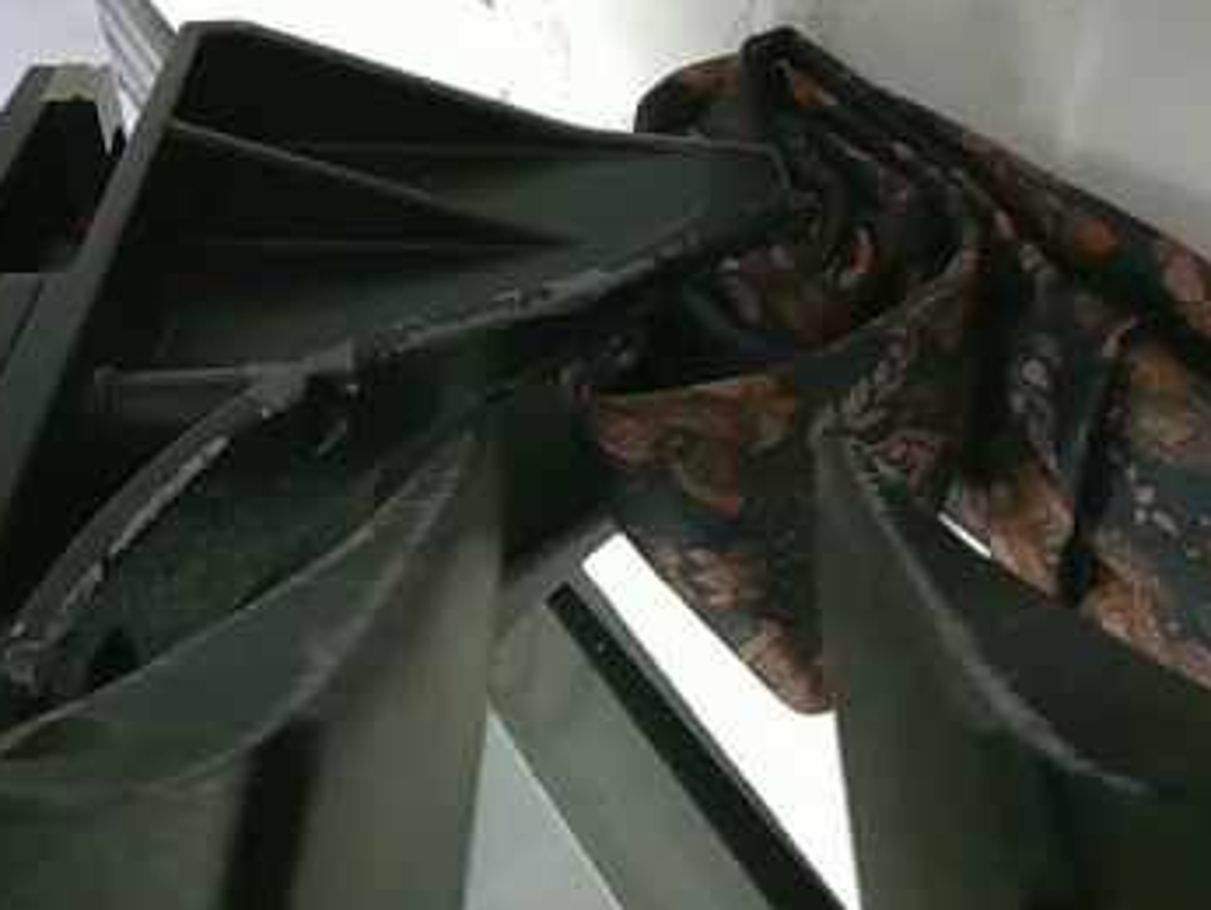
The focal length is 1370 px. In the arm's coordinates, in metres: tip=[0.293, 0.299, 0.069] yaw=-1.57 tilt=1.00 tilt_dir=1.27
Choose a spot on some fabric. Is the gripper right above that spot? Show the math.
Fabric: pixel (1153, 446)
Where the gripper would land: (878, 365)
Offset right in the picture ≈ 0.026 m
Offset up in the picture ≈ -0.003 m
Picture right, in the arm's axes = (cos(yaw), sin(yaw)) = (cos(-1.57), sin(-1.57)) = (0.001, -1.000)
Picture up, in the arm's axes = (-sin(yaw), cos(yaw)) = (1.000, 0.001)
Move = offset right × picture right + offset up × picture up = 0.026 × (0.001, -1.000) + (-0.003) × (1.000, 0.001) = (-0.003, -0.026) m
Target = tip + move = (0.293, 0.299) + (-0.003, -0.026) = (0.290, 0.273) m
Length of the move = √((-0.003)² + (-0.026)²) = 0.026 m
Lined up (within 0.02 m)? 0.026 ≥ 0.02, so no
